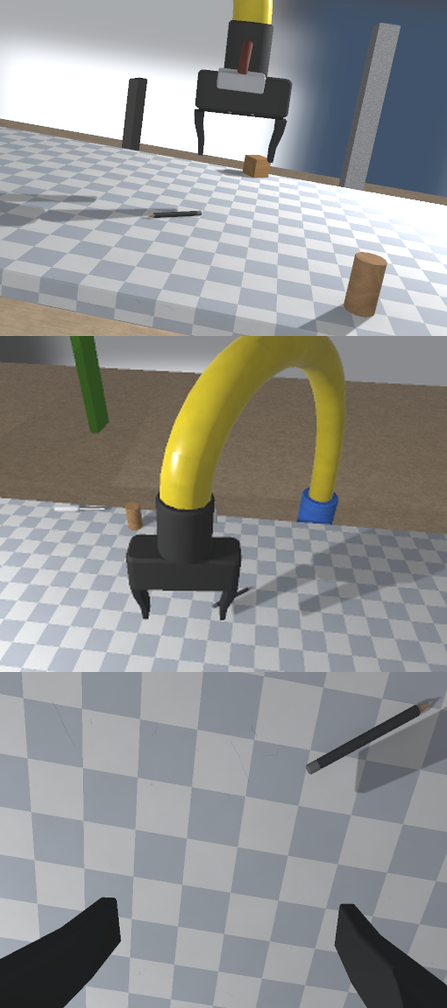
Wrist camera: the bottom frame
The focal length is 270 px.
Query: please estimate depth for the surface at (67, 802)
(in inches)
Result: about 8.3 inches
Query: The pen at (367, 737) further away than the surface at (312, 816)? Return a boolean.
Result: false
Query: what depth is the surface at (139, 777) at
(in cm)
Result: about 19.6 centimeters
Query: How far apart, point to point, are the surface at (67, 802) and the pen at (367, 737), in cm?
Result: about 21.2 centimeters
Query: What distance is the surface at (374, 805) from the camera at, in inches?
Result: about 6.8 inches
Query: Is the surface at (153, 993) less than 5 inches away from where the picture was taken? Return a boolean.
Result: false
